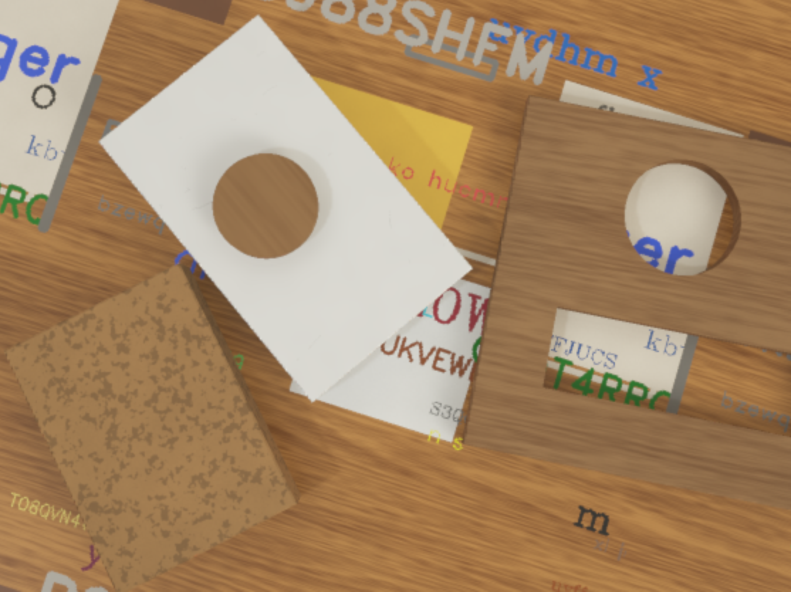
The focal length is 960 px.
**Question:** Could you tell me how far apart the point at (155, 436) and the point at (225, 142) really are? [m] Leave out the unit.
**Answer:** 0.122

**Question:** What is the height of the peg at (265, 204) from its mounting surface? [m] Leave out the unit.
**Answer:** 0.007

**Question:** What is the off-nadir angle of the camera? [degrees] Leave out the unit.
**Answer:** 3

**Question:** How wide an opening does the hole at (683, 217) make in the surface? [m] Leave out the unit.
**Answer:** 0.050

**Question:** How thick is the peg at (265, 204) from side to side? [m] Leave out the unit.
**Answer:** 0.042

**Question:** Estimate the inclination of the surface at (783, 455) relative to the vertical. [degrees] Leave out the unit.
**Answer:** 90

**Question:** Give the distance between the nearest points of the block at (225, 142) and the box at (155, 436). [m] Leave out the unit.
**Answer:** 0.006

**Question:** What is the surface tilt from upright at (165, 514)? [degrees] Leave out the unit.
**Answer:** 90

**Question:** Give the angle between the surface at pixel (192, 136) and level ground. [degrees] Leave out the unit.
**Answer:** 0

